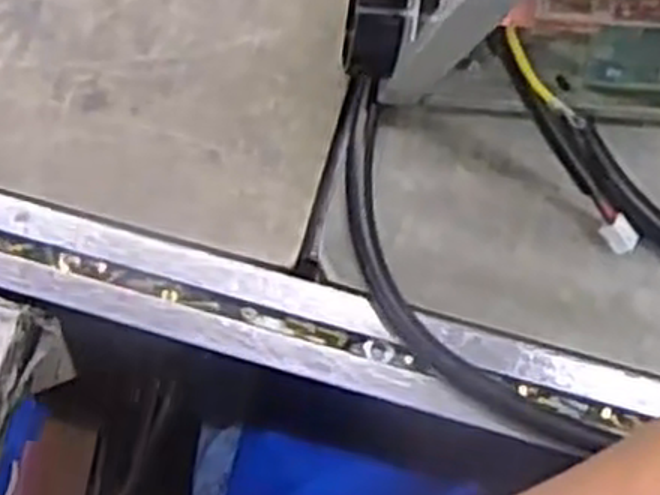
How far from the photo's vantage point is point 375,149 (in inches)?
17.69

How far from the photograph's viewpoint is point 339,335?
45.6 centimetres

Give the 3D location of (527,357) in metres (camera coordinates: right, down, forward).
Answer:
(0.079, 0.048, 0.457)

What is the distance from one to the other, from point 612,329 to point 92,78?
0.244 meters

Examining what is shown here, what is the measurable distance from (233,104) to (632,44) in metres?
0.152

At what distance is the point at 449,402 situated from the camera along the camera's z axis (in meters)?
0.452

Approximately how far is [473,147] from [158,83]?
13.5 cm

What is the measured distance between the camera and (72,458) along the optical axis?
0.752 m

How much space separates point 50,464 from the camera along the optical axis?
737 millimetres

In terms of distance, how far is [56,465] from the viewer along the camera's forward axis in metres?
0.741

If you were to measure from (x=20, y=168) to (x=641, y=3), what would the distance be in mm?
242

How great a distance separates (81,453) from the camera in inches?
29.81

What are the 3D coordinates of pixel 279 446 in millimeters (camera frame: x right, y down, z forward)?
(-29, 110, 568)

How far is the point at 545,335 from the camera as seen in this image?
0.459 m

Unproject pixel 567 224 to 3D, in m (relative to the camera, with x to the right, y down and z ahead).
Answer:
(0.094, -0.008, 0.461)

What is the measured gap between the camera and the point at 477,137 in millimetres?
455
